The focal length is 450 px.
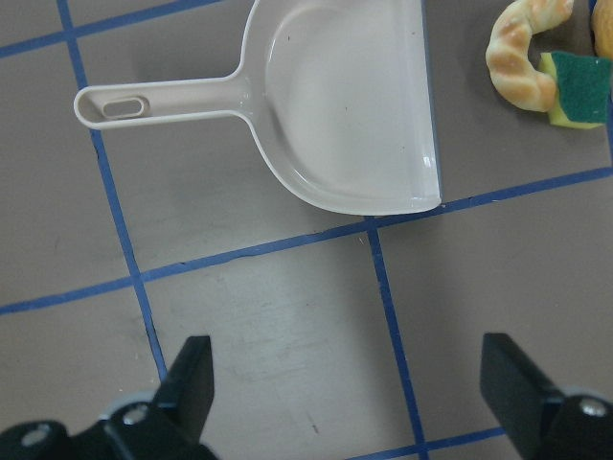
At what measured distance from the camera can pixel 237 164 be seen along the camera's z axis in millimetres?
429

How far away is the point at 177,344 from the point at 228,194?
0.161m

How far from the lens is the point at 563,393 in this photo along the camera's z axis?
109 mm

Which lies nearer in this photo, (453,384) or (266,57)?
(266,57)

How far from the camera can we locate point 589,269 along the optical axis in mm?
433

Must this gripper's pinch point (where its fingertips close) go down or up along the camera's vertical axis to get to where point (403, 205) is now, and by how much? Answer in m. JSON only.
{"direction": "up", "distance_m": 0.060}

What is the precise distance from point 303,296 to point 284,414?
4.92 inches

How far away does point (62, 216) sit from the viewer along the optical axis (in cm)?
43.8

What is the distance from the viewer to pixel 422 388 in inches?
17.74

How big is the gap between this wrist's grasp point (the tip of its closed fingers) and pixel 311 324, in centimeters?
29.2

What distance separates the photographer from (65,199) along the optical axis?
0.436 meters

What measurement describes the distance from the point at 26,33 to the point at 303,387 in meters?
0.433

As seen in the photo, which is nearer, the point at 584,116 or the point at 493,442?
the point at 584,116

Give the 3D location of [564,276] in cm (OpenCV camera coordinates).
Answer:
(24.3, 4.6, 43.5)

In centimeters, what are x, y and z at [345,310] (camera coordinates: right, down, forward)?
(3.1, 8.0, 44.3)

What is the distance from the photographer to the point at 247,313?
446 millimetres

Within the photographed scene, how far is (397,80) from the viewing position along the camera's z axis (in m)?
0.412

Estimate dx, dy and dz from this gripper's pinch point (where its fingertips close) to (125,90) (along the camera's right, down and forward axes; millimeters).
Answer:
(-154, -143, 179)

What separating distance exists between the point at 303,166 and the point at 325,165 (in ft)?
0.068

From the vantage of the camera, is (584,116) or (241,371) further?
(241,371)

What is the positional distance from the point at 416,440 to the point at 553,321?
7.16 inches

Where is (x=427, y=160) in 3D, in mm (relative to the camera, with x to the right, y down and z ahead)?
(106, -64, 420)

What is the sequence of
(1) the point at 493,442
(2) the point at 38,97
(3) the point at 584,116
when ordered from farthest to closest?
(1) the point at 493,442
(2) the point at 38,97
(3) the point at 584,116

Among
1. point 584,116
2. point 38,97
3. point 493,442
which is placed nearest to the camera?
point 584,116

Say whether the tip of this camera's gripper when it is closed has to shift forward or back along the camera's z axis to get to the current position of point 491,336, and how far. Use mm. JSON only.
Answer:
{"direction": "back", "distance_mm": 22}

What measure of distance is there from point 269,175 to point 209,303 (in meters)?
0.140

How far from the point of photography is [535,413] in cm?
10.8
